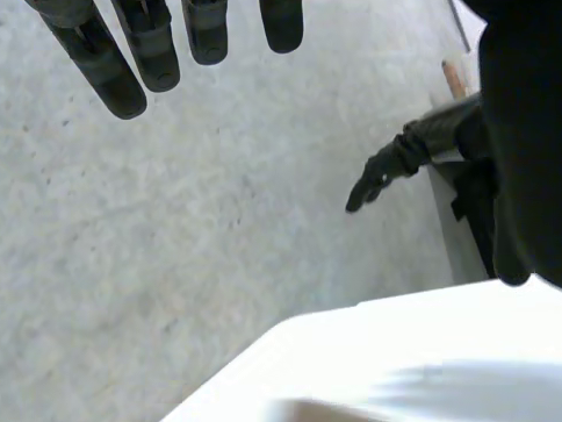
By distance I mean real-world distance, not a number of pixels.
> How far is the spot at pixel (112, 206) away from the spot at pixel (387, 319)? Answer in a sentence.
The spot at pixel (112, 206) and the spot at pixel (387, 319) sit about 0.435 m from each other.
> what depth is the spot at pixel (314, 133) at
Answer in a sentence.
The camera sees the spot at pixel (314, 133) at a depth of 1.106 m.
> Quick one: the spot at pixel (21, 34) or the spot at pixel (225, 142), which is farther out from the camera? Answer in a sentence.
Of the pair the spot at pixel (225, 142) and the spot at pixel (21, 34), the one farther out is the spot at pixel (225, 142).
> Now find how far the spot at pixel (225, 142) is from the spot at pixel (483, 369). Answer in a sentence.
From the spot at pixel (483, 369) to the spot at pixel (225, 142) it is 0.613 m.
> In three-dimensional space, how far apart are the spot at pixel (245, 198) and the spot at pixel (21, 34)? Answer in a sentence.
The estimated distance from the spot at pixel (21, 34) to the spot at pixel (245, 198) is 0.438 m.
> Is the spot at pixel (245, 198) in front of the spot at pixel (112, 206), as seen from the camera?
no
